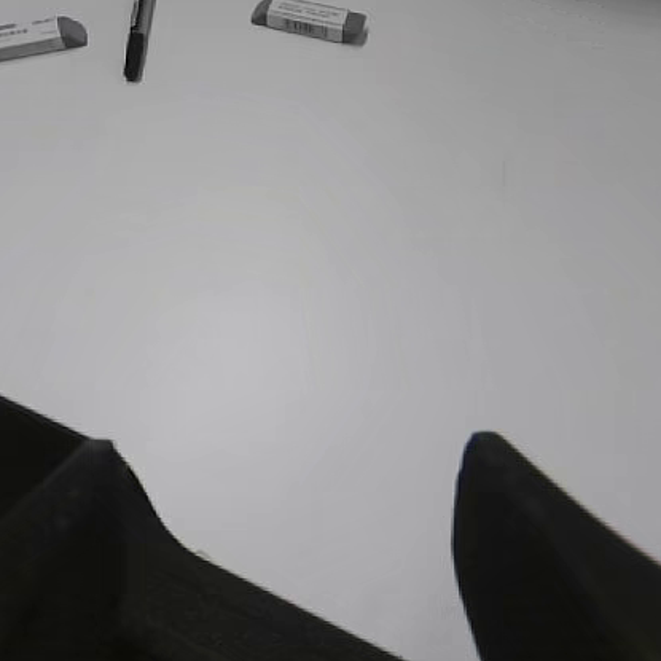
gripper tip distance to the grey-and-white eraser at (305, 18) ... 37.3 centimeters
the pen vertical misalignment, end effector frame ... up by 3.4 centimeters
the pen lateral displacement ... left by 7.9 centimeters
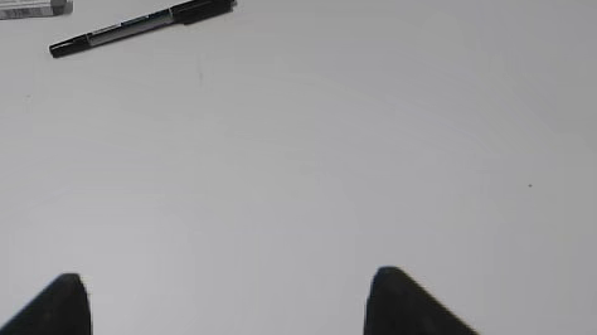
gripper tip distance to the grey-and-white eraser ... 39.3 centimeters
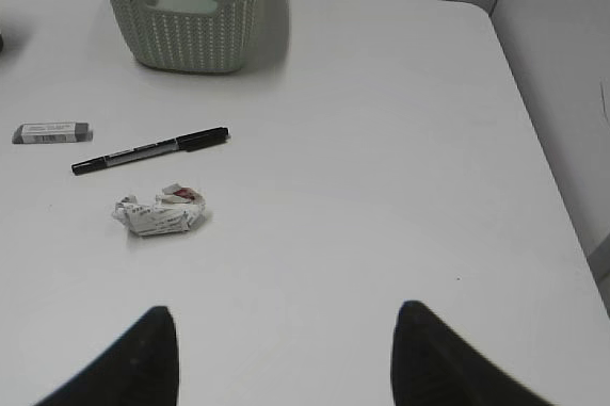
gripper tip distance to the pen holder at (193, 36) ... 43.9 centimeters
